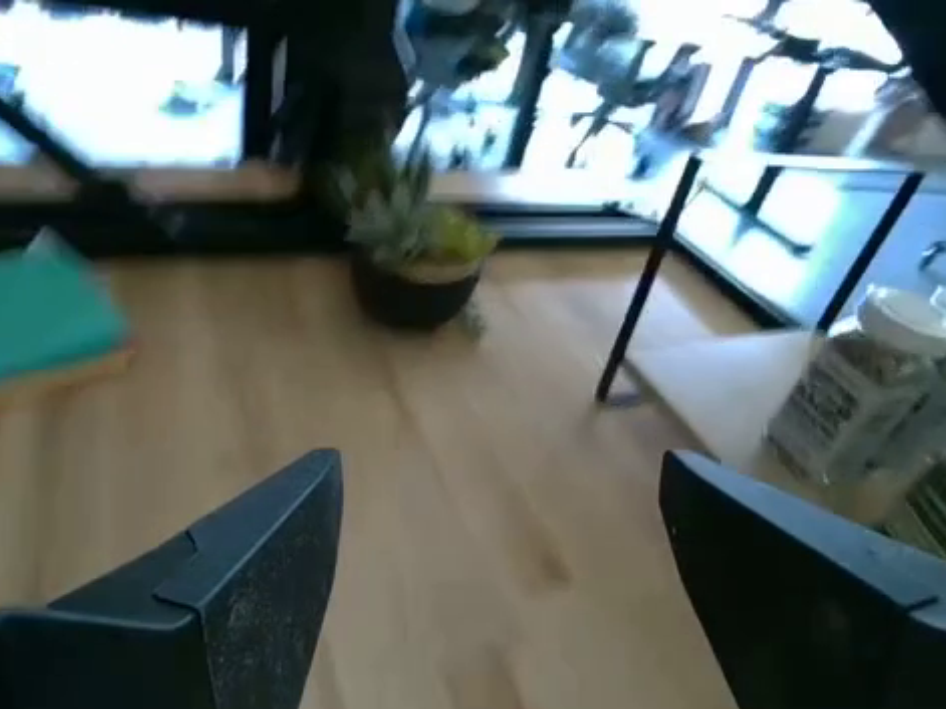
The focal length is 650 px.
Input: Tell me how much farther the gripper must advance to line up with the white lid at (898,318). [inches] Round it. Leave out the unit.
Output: 8
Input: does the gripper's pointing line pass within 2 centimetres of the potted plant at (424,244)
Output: no
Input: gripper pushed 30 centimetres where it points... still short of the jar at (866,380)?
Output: no
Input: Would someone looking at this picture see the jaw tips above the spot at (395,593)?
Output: yes
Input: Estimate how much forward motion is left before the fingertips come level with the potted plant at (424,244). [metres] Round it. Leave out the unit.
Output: 0.35
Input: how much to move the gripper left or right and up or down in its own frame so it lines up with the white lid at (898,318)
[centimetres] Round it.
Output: 21 right, 3 down
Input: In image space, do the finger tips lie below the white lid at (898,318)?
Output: yes
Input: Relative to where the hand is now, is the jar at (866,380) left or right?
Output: right
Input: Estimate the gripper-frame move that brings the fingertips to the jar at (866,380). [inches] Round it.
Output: 8 right, 3 down, 8 forward
